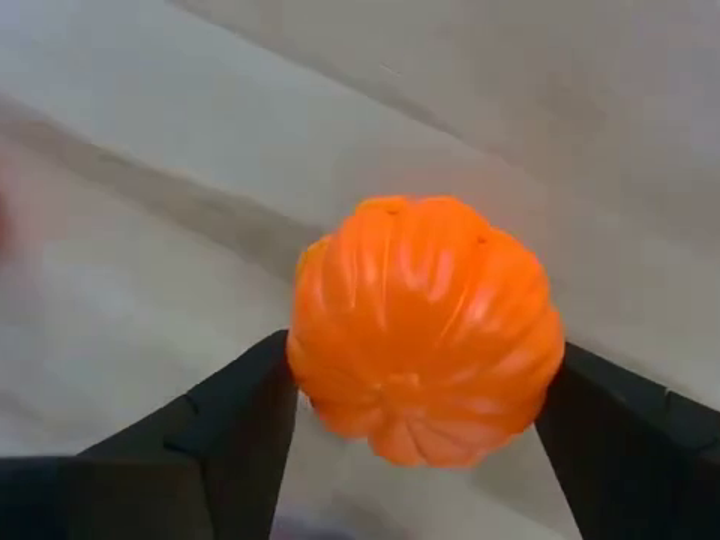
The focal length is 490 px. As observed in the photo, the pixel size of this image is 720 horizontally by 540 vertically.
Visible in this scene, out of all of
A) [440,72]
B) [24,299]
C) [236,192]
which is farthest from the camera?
[24,299]

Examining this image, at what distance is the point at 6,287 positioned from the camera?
173 millimetres

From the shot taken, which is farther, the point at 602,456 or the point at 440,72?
the point at 440,72

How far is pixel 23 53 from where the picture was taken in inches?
5.51

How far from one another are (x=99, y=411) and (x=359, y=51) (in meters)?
0.153

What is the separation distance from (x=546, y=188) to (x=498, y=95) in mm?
24

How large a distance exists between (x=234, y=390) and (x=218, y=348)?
8.2 centimetres

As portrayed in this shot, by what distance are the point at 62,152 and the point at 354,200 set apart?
9.1 centimetres

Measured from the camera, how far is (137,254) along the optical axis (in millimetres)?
151

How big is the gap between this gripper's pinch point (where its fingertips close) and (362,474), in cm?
6.5

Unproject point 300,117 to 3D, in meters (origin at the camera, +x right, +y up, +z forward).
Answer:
(-0.015, 0.038, 0.122)

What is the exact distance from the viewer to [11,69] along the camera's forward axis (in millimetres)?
143

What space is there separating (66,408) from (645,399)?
0.192 meters

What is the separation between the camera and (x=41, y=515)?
36 millimetres

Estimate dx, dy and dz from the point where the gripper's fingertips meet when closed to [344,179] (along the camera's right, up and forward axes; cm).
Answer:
(-1.8, 4.1, 1.5)

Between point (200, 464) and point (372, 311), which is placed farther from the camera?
point (372, 311)

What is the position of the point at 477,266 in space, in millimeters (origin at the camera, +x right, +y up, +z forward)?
(20, 1, 84)

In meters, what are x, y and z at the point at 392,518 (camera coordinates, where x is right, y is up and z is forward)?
(0.010, -0.079, 0.155)

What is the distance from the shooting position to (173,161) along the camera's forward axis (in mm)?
137

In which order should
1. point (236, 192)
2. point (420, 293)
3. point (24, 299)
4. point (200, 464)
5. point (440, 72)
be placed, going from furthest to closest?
point (24, 299), point (236, 192), point (440, 72), point (420, 293), point (200, 464)

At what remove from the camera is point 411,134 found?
0.115 m

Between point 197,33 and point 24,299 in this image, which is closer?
point 197,33

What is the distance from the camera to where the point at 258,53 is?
120 millimetres

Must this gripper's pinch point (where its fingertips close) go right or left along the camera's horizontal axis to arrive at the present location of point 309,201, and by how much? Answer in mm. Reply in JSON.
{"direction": "left", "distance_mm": 27}

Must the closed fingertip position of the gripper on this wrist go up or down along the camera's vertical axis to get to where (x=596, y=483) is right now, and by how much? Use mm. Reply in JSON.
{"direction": "down", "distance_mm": 17}

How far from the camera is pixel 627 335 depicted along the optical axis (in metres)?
0.115

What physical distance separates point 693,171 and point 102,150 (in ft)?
0.497
